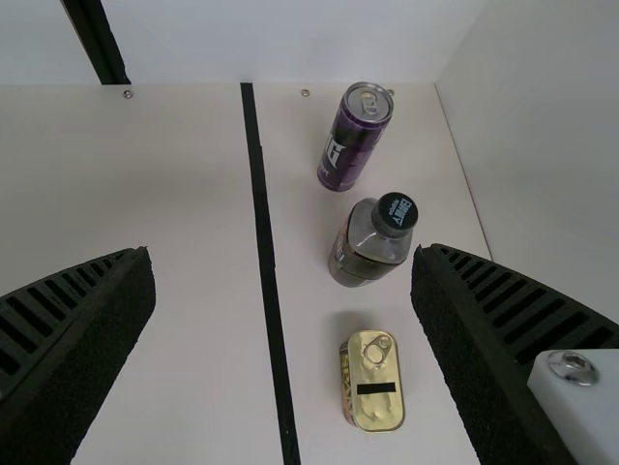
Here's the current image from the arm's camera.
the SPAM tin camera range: 15.6 inches.
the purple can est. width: 2.1 inches.
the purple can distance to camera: 17.1 inches.
